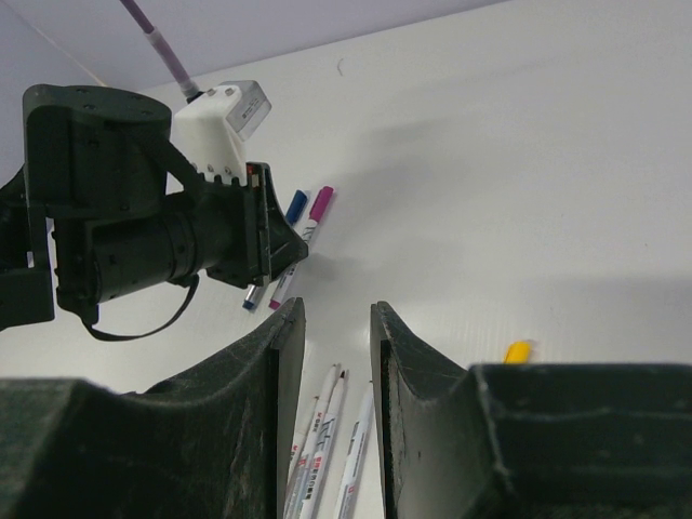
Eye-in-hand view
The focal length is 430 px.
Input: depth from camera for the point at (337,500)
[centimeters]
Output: 30.4 cm
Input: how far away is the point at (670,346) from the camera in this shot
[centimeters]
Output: 26.6 cm
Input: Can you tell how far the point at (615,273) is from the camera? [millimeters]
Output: 300 mm
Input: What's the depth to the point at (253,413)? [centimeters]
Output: 6.7 cm
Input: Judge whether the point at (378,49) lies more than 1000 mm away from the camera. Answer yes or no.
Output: no
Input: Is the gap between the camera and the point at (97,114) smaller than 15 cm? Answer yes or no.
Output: no
